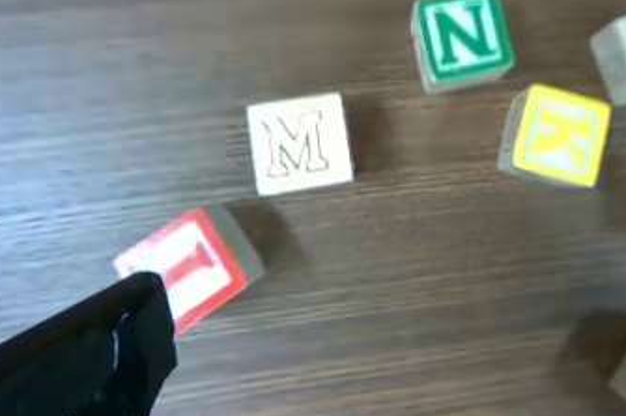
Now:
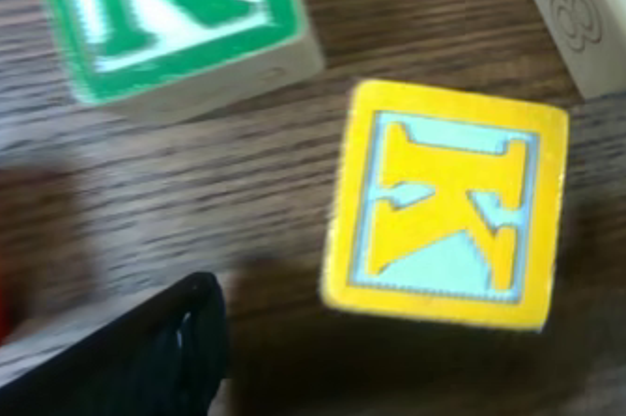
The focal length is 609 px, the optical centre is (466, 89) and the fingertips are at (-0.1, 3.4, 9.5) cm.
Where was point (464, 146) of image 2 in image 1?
[569, 114]
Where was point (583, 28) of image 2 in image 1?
[617, 74]
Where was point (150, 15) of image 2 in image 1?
[457, 50]
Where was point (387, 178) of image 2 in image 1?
[540, 122]
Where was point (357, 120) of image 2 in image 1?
[530, 99]
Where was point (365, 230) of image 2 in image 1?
[530, 140]
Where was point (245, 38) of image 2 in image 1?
[491, 63]
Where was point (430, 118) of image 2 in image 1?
[557, 102]
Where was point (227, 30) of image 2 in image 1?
[485, 59]
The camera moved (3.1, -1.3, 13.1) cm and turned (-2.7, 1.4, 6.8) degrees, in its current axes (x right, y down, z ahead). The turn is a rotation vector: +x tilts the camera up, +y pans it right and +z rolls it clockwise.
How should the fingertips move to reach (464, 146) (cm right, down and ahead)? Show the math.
Match in image 1: (569, 114)
Lens distortion: small
With the camera's turn undone = (569, 114) rotated by (2.7, -1.4, -6.8) degrees = (554, 74)
Parallax in x = 554 − 464 = 90 px
Pixels from centre = 554 − 466 = 88 px
Depth = (focal length × move right − pixels from centre × move ahead) / parallax = (609 × 3.1 − 88 × 13.1) / 90 = (1887.9 − 1152.8) / 90 = 735.1 / 90 = 8.2 cm
Right of the camera = (x − centre x) × depth / focal length = (464 − 466) × 8.2 / 609 = 0.0 cm
Down from the camera = (y − centre y) × depth / focal length = (146 − 89) × 8.2 / 609 = 0.8 cm
Offset = (right, down, depth) − fingertips = (0.0, 0.8, 8.2) − (-0.1, 3.4, 9.5) = (0.1, -2.6, -1.3) cm
Between the fingers? no
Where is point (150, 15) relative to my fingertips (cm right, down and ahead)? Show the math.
Match in image 1: (457, 50)
Lens distortion: small
With the camera's turn undone = (457, 50) rotated by (2.7, -1.4, -6.8) degrees = (436, 23)
Parallax in x = 436 − 150 = 286 px
Pixels from centre = 436 − 466 = -30 px
Depth = (focal length × move right − pixels from centre × move ahead) / parallax = (609 × 3.1 − (-30) × 13.1) / 286 = (1887.9 − (-393)) / 286 = 2280.9 / 286 = 8.0 cm
Right of the camera = (x − centre x) × depth / focal length = (150 − 466) × 8.0 / 609 = -4.2 cm
Down from the camera = (y − centre y) × depth / focal length = (15 − 89) × 8.0 / 609 = -1.0 cm
Offset = (right, down, depth) − fingertips = (-4.2, -1.0, 8.0) − (-0.1, 3.4, 9.5) = (-4.1, -4.4, -1.5) cm
Between the fingers? no
